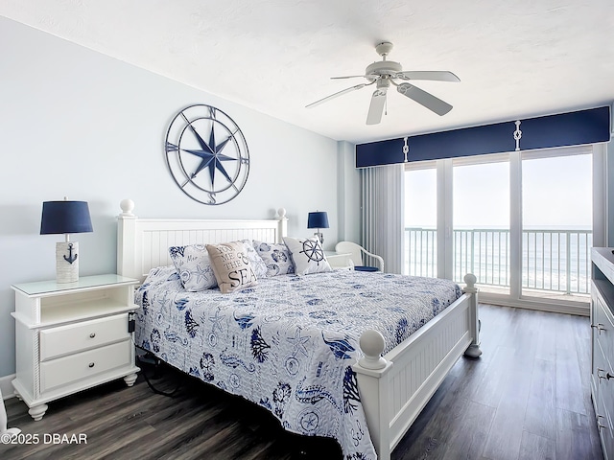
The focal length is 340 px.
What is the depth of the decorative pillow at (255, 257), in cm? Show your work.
Opposite edges: (246, 239), (263, 278)
Physical size: about 37.3 cm
Size in pixels = sqrt((263 - 246)^2 + (278 - 239)^2) = 43 px
Distance = focal length * physical size / size in pixels = 340 * 37.3 / 43 = 294.9 cm
